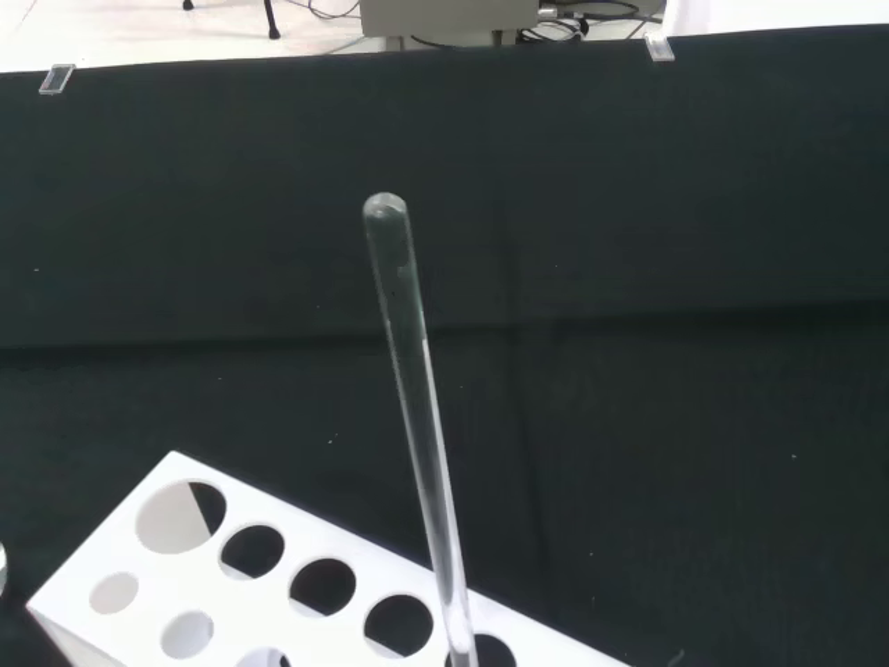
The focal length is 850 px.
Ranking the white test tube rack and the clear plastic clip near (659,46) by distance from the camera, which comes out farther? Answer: the clear plastic clip
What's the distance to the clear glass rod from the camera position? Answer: 15.6 cm
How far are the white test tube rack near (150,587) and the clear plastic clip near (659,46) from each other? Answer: 62.0 cm
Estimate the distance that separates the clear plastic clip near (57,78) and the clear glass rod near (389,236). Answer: 66.6 cm
